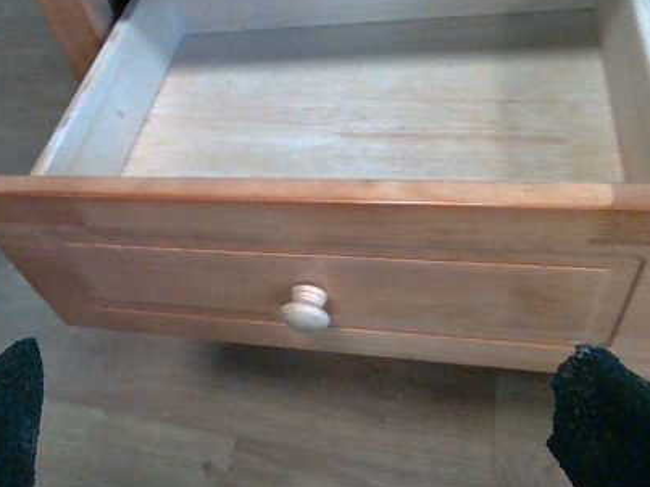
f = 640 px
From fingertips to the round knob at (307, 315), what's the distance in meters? 0.224
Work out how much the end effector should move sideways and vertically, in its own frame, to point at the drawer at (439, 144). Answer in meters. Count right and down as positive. (0.124, 0.100)
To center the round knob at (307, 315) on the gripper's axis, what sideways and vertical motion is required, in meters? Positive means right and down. (0.026, 0.133)
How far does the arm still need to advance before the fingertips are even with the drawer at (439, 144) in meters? 0.315
